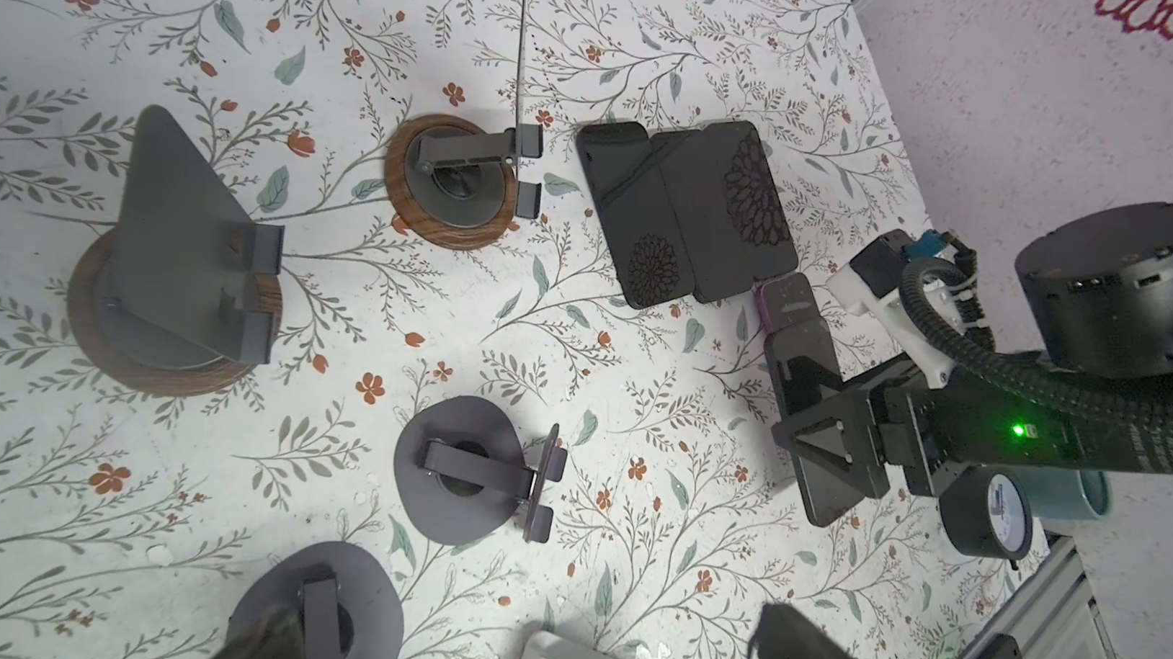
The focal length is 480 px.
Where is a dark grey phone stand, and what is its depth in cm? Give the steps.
Location: (464, 480)
Opposite edges: (394, 455), (541, 489)
Span in pixels = √((541 - 394)² + (489 - 455)²) = 151 px
Physical span ≈ 9.2 cm
Distance = focal length × physical span / span in pixels = 480 × 9.2 / 151 = 29.2 cm
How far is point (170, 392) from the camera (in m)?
0.248
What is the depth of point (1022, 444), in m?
0.260
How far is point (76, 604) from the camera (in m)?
0.221
